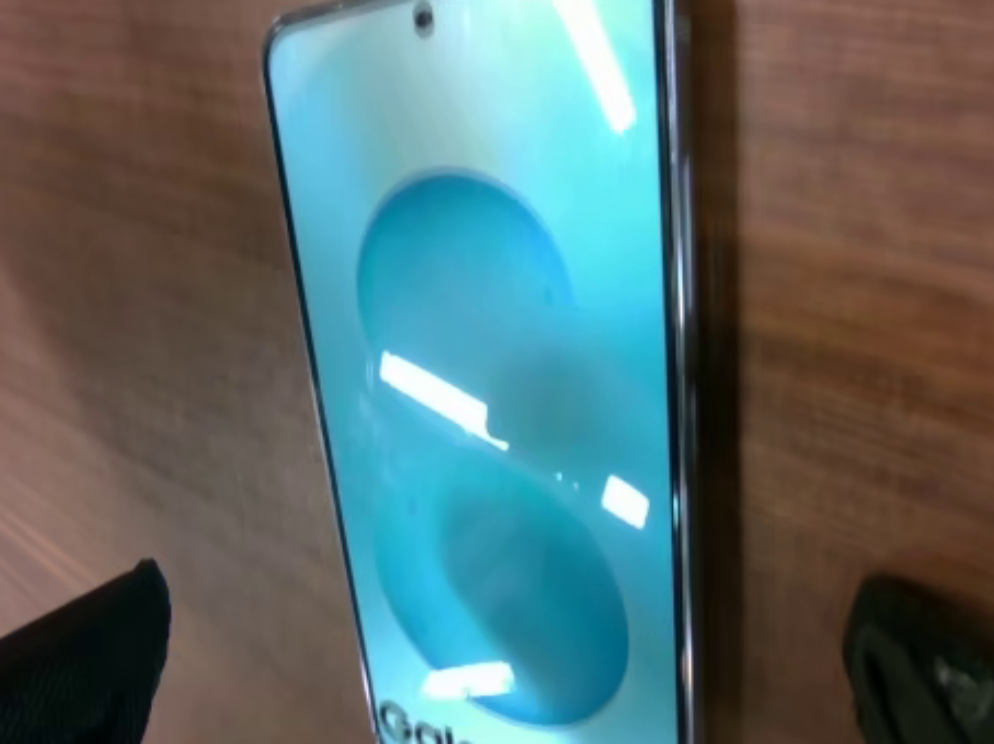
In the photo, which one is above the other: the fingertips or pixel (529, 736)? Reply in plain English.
In the photo, the fingertips are above pixel (529, 736).
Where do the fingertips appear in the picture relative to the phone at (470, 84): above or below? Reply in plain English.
The fingertips appear below the phone at (470, 84) in the picture.
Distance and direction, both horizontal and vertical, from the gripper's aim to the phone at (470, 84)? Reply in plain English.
It needs 0.01 m to the left and 0.06 m up.
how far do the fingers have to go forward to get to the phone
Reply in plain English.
0.03 m or so.
